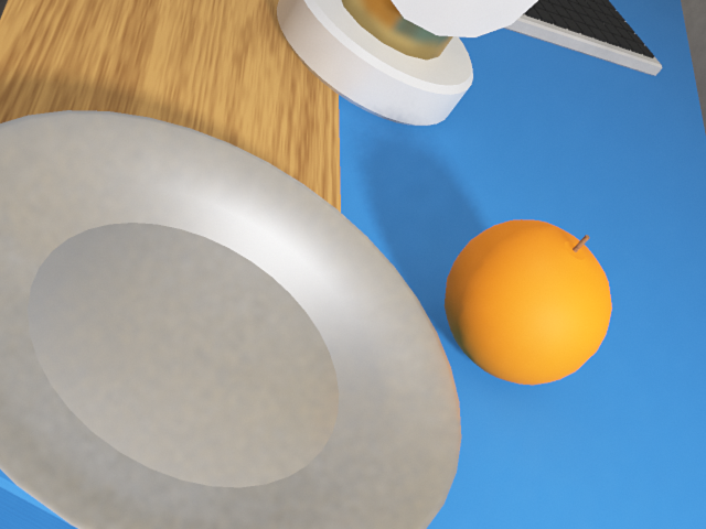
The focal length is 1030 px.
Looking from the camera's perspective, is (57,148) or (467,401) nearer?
(57,148)

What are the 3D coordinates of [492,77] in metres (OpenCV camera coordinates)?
(0.109, -0.146, 0.801)

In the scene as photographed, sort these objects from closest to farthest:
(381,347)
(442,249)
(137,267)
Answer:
(137,267)
(381,347)
(442,249)

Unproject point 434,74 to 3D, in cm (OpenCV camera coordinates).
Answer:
(5.2, -12.2, 65.7)

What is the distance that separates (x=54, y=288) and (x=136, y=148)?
92mm

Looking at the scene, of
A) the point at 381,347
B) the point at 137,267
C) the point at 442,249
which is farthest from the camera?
the point at 442,249

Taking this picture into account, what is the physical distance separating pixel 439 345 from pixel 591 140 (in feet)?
1.306

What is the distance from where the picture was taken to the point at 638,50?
3.276ft

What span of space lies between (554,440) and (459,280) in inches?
3.80

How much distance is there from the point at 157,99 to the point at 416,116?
0.611ft

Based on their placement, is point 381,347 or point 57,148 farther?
point 381,347

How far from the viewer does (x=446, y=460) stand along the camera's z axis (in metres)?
0.428

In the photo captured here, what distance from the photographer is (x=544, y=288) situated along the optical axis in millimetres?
478

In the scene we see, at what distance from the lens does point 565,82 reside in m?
0.880

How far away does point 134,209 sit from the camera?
1.510 feet

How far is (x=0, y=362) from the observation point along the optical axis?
36.2 centimetres

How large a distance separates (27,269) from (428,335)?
0.597ft

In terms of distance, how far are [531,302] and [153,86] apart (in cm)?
22.9

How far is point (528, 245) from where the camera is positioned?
0.489 meters

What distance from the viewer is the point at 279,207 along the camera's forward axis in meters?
0.501

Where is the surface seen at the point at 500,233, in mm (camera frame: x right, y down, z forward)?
(72, -15, 500)

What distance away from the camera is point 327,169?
58.0cm

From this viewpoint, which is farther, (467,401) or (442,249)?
(442,249)
